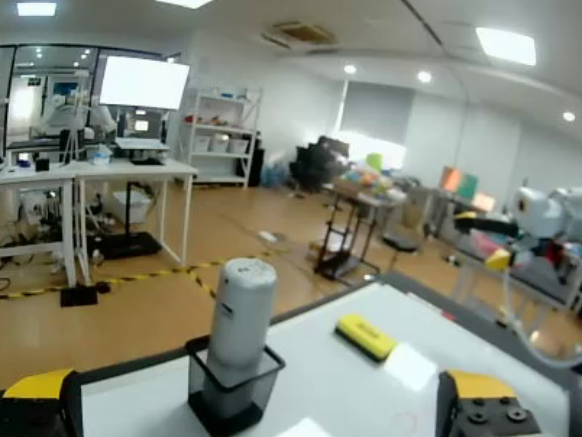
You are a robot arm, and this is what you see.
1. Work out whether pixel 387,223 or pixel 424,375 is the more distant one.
pixel 387,223
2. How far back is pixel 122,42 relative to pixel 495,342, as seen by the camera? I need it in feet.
around 12.1 feet
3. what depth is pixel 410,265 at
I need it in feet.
around 10.5 feet
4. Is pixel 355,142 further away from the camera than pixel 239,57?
yes
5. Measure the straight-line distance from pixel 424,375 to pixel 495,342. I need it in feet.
around 1.0 feet
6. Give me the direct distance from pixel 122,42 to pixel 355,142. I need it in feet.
around 15.3 feet
